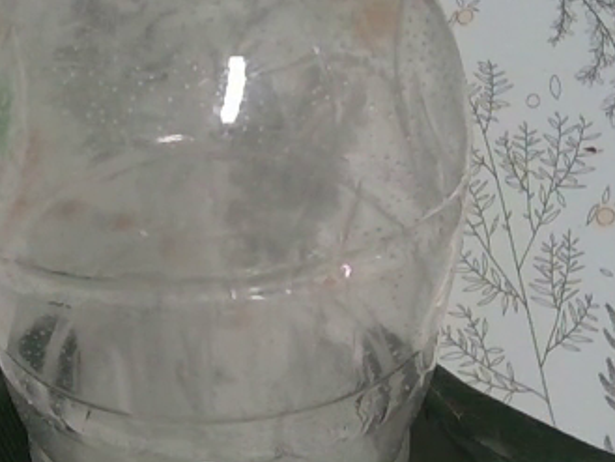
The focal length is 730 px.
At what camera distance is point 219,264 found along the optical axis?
89 millimetres

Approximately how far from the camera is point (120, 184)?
0.09 m

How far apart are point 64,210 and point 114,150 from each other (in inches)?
0.40

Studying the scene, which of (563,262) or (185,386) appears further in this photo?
(563,262)

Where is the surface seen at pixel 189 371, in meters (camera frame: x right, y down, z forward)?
(-0.015, 0.017, 0.090)

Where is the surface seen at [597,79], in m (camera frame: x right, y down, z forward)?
(0.130, -0.068, 0.350)

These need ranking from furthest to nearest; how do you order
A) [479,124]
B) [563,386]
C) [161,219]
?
[479,124] > [563,386] > [161,219]

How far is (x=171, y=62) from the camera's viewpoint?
8.9 centimetres

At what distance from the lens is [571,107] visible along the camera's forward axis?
1.149ft

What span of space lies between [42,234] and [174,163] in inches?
0.78

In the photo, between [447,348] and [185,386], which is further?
[447,348]

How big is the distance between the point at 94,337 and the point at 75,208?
1.7 cm

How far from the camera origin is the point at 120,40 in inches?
3.49

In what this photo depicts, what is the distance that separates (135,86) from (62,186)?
16mm

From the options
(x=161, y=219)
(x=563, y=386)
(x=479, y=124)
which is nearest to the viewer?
(x=161, y=219)

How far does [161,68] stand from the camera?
0.09m

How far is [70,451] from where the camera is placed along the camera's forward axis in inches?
3.81

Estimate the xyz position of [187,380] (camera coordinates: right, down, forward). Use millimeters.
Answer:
(-15, 19, 90)

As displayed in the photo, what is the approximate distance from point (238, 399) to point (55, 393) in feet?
0.08

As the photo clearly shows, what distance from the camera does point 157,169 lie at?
0.09 metres

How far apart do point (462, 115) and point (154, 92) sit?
0.934ft

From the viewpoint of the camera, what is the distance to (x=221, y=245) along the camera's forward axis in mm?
90
